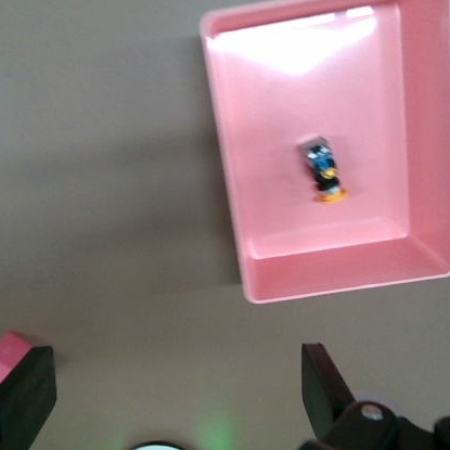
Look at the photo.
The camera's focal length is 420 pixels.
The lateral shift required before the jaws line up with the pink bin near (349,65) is 18.8 cm to the right.
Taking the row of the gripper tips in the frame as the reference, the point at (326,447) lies below it.
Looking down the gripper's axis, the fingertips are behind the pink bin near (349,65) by 36.6 cm.
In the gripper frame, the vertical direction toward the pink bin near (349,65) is up.
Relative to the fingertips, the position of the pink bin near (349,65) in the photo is higher.
